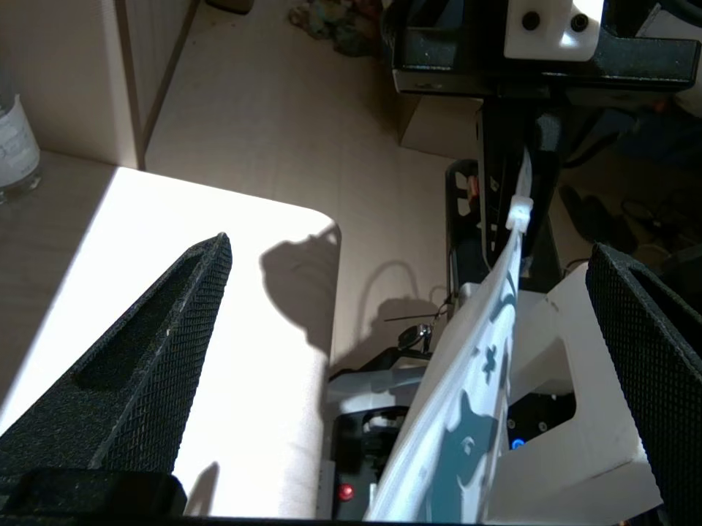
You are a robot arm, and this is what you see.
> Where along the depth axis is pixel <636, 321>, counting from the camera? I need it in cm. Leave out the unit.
10.1
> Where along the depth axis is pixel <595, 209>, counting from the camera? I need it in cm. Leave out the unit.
180.8
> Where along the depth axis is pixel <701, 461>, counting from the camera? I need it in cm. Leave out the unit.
7.9
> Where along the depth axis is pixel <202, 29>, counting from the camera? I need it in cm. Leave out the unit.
181.1
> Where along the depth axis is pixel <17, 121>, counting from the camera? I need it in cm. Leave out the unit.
34.7
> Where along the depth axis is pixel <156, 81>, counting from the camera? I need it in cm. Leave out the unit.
150.3
